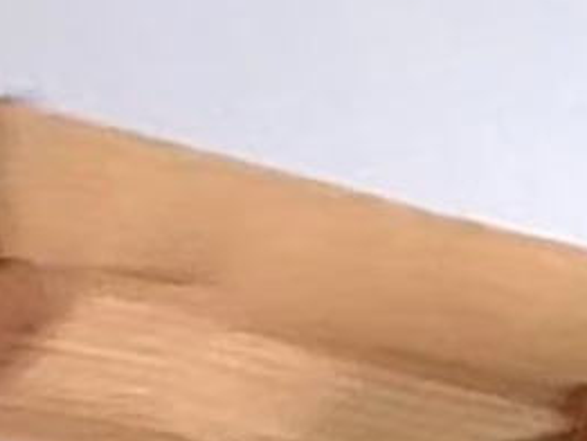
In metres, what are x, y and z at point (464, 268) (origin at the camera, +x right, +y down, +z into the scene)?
(0.065, 0.019, 0.668)

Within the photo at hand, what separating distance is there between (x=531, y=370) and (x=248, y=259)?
11.7 centimetres

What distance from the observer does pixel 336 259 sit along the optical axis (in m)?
0.676

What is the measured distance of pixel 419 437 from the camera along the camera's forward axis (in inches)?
25.47

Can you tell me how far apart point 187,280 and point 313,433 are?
0.256ft

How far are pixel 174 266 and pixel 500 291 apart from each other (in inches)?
4.93

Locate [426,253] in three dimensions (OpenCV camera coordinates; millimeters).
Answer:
(51, 13, 673)

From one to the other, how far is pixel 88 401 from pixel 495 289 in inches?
6.24

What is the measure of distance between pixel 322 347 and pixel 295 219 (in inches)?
2.08

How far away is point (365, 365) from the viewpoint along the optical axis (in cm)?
66.2

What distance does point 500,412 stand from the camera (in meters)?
0.645

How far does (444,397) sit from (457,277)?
0.047 metres

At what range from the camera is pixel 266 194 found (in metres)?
0.692

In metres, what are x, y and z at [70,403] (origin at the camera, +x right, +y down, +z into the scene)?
(-0.083, 0.069, 0.670)

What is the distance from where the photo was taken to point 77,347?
67.4 centimetres

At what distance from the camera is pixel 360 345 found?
0.665 meters

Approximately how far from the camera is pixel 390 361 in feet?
2.168

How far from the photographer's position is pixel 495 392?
64.8 centimetres
